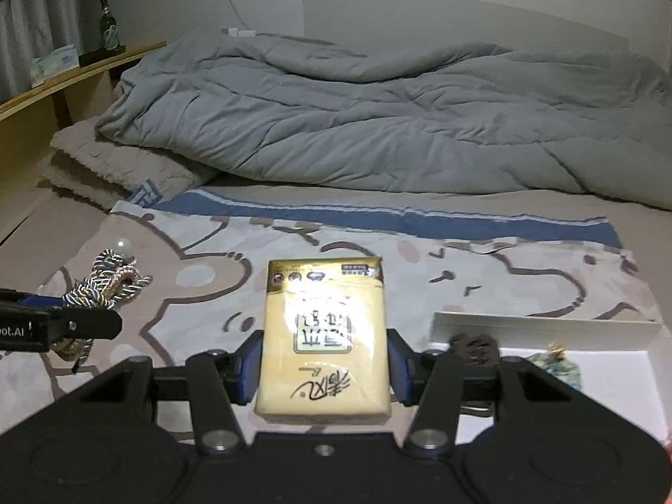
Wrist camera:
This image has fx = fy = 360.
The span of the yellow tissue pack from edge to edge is 42 millimeters.
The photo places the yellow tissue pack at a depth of 116 millimeters.
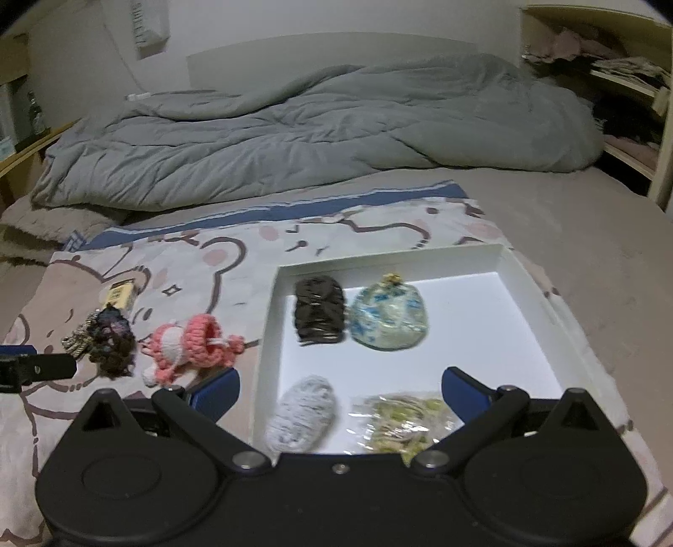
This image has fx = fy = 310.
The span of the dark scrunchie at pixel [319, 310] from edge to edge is 56 millimeters.
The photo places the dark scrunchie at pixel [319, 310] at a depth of 347 millimeters.
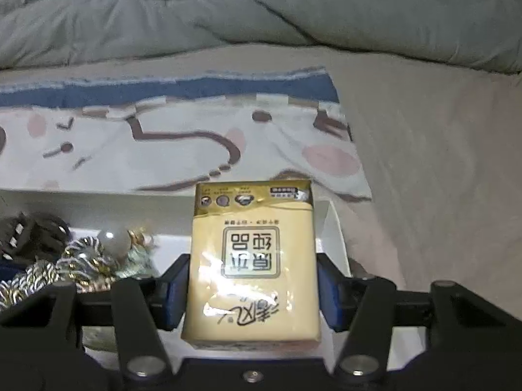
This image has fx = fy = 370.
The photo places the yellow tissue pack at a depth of 119 millimeters.
